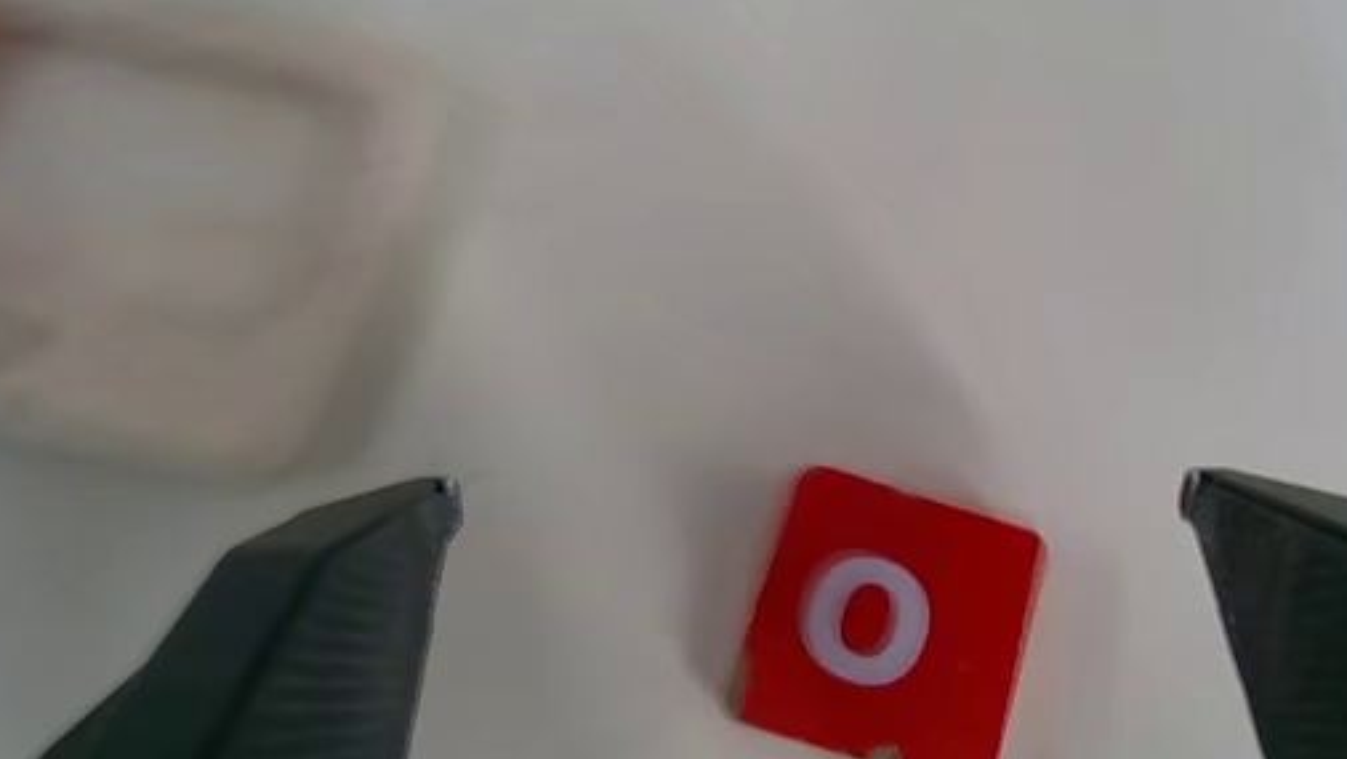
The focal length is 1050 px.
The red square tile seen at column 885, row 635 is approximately 0.029 m in width.
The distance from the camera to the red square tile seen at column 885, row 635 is 0.116 m.
